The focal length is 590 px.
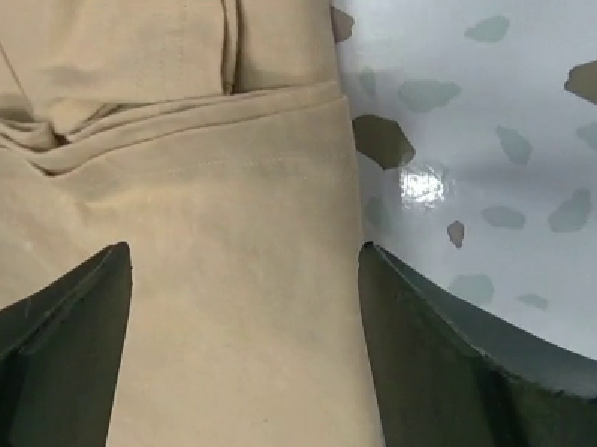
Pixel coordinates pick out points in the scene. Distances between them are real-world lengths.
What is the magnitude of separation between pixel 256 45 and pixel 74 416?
4.78 inches

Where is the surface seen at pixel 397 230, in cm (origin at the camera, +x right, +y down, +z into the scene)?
(3.1, 0.2, 19.1)

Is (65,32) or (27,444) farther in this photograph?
(65,32)

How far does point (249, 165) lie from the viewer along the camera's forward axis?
0.630 ft

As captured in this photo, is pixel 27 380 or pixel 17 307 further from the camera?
pixel 17 307

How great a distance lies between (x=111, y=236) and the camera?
0.244 metres

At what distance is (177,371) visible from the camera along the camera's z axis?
271 mm

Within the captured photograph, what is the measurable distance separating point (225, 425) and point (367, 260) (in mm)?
160

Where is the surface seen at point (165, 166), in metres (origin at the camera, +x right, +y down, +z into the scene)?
(-0.047, -0.020, 0.206)

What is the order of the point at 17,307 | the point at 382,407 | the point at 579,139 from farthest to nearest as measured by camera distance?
1. the point at 579,139
2. the point at 382,407
3. the point at 17,307

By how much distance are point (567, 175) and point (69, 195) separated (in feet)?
0.596

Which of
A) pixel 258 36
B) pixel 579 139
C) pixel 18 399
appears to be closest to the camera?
pixel 18 399

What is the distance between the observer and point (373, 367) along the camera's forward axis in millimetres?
136

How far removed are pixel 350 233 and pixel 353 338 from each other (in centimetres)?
4.4

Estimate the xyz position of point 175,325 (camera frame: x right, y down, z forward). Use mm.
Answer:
(-54, 44, 257)

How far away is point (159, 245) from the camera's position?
0.232 metres

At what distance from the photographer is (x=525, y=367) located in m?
0.077

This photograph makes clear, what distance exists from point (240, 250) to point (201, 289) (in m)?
0.035

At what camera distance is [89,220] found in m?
0.244

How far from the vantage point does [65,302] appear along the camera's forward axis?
100 mm

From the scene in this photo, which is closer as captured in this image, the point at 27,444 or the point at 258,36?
the point at 27,444

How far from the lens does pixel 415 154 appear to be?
17.8 centimetres

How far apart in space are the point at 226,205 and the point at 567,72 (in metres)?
0.112
